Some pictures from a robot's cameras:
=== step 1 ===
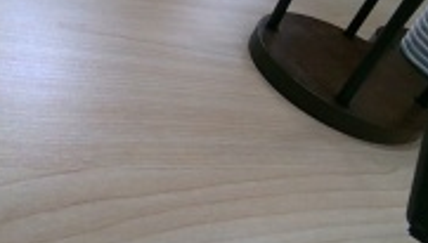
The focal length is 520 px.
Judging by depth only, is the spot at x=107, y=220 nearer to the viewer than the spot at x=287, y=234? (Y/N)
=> Y
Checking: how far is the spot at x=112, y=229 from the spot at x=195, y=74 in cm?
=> About 11.4 centimeters
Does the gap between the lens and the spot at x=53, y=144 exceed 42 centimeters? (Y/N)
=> N
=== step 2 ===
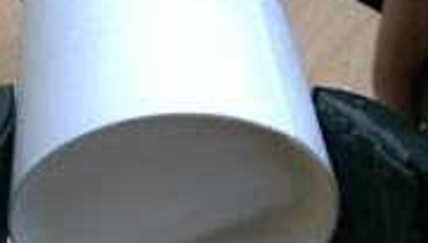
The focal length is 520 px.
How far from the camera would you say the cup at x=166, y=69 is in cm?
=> About 7.8 centimeters
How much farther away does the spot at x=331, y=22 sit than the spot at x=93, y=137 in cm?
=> About 36.2 centimeters
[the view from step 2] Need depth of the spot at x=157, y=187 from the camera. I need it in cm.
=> About 8.5 centimeters
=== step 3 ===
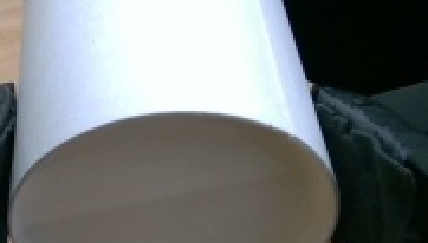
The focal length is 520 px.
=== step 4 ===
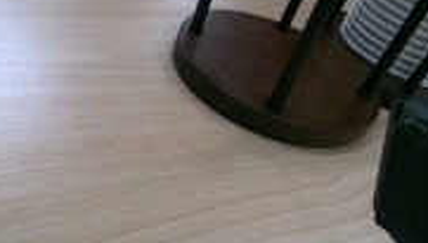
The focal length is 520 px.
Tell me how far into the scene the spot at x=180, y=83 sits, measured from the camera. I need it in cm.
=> About 25.0 centimeters
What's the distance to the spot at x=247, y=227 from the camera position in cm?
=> About 19.0 centimeters
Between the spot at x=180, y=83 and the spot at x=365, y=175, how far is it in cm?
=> About 9.2 centimeters
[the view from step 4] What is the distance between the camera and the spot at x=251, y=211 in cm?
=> About 19.7 centimeters
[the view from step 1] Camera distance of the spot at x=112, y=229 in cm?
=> About 16.1 centimeters
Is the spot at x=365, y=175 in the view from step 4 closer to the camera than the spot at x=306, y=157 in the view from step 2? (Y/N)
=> N
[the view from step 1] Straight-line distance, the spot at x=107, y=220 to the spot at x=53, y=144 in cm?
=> About 3.6 centimeters
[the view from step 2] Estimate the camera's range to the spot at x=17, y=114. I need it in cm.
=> About 8.8 centimeters
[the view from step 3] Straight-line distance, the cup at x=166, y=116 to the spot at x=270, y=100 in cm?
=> About 1.7 centimeters
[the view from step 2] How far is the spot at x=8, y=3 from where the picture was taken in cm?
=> About 30.6 centimeters
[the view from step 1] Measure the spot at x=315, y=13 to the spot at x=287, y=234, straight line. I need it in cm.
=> About 23.7 centimeters
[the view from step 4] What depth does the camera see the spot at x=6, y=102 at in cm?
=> About 19.3 centimeters
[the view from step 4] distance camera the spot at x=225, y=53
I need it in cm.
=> About 26.6 centimeters
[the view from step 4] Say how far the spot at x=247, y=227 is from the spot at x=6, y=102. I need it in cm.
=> About 10.4 centimeters
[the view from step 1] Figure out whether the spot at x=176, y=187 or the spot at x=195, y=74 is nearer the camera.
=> The spot at x=176, y=187
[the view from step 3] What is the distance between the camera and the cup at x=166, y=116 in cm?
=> About 7.3 centimeters
